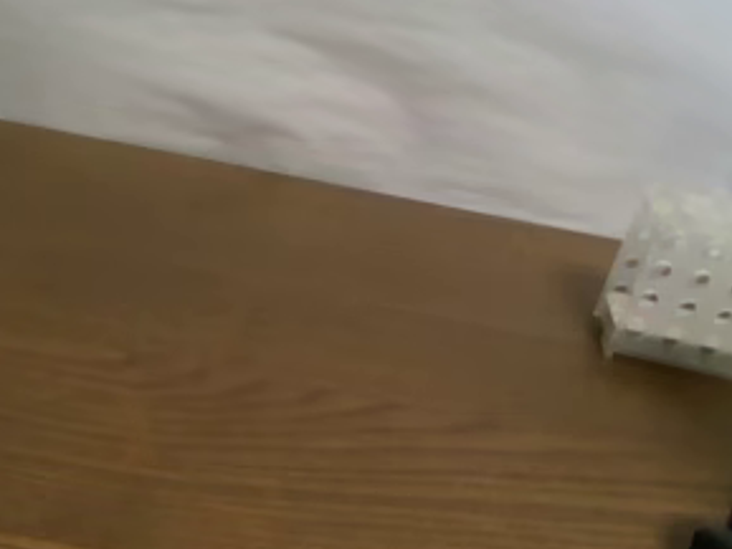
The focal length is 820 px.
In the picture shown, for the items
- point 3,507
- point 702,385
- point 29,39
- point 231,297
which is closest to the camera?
point 3,507

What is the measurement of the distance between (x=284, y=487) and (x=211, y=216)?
251 mm

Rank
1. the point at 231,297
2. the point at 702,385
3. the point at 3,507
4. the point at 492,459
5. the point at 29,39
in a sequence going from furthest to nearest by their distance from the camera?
1. the point at 29,39
2. the point at 702,385
3. the point at 231,297
4. the point at 492,459
5. the point at 3,507

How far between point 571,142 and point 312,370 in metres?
0.308

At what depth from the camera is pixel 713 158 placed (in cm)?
63.9

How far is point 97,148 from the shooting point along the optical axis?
1.998 ft

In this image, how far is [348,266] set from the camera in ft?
1.756

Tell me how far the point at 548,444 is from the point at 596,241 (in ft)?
0.898

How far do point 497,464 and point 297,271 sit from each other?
0.182m

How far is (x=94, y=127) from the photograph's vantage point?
0.622m

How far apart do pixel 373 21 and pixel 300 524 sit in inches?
14.90

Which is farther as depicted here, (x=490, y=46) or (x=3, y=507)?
(x=490, y=46)

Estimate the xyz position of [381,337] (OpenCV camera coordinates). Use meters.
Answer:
(0.007, 0.036, 0.474)

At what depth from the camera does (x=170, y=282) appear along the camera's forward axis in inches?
18.58

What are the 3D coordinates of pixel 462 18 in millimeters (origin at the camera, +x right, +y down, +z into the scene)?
(66, -179, 587)

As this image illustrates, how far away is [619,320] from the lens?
499mm

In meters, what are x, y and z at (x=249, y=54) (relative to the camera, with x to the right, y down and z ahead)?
(-0.086, -0.162, 0.596)

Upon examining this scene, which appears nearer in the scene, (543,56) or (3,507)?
(3,507)

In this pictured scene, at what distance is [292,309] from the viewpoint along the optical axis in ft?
1.564

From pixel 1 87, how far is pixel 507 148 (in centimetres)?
38.9

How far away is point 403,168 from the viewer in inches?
25.37

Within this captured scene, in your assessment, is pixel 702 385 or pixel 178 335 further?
pixel 702 385

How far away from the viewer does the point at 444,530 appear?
0.354 m
